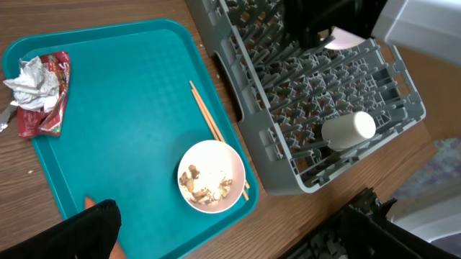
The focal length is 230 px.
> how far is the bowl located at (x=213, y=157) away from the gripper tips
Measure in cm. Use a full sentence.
The gap from the gripper tips to the bowl located at (x=213, y=157) is around 33.3 cm.
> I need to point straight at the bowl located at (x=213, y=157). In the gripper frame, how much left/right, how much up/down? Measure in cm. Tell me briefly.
Go 3.2 cm left and 15.9 cm down.
